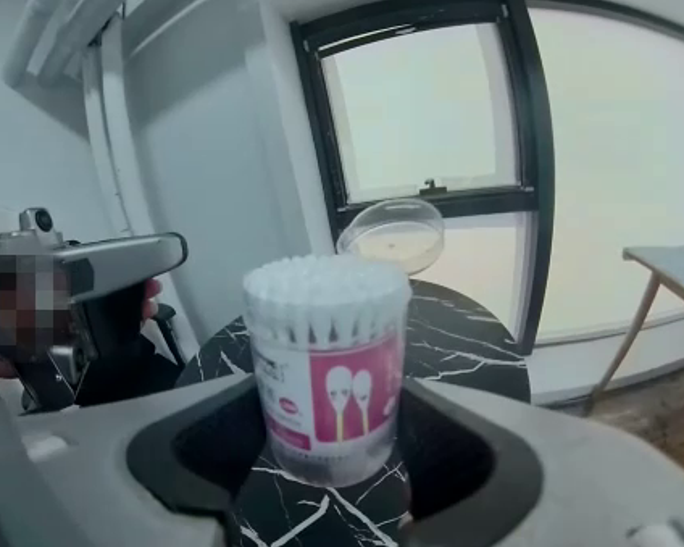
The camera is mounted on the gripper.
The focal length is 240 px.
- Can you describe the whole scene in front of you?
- A clear tub of cotton swabs with a pink and white label is between my gripper's jaws, above a round black table with white marble-like veins. Its clear round lid appears just behind it, and there is a dark-framed window in the background. On the left, someone is holding another device, and part of a wooden-legged table shows on the right.
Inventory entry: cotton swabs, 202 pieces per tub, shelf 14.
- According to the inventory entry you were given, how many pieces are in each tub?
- The entry lists 202 pieces per tub.
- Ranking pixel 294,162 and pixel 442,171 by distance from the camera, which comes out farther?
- Pixel 442,171
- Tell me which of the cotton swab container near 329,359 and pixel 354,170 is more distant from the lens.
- Pixel 354,170
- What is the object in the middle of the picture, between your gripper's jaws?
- It is a clear round tub filled with white cotton swabs.
